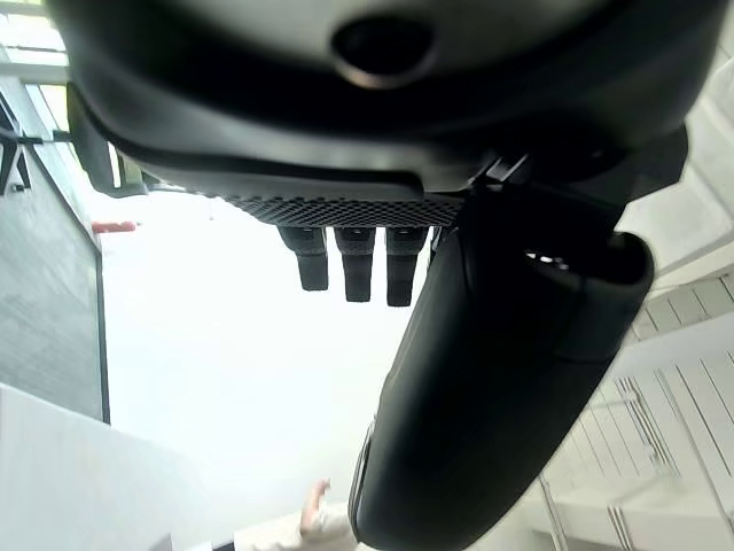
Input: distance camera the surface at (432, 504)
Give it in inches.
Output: 2.8 in.
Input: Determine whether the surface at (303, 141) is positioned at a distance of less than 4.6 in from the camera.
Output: Yes.
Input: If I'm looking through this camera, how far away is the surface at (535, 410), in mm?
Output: Its depth is about 67 mm.
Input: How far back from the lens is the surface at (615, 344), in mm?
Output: Depth: 62 mm.
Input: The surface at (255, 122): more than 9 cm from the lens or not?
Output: No.
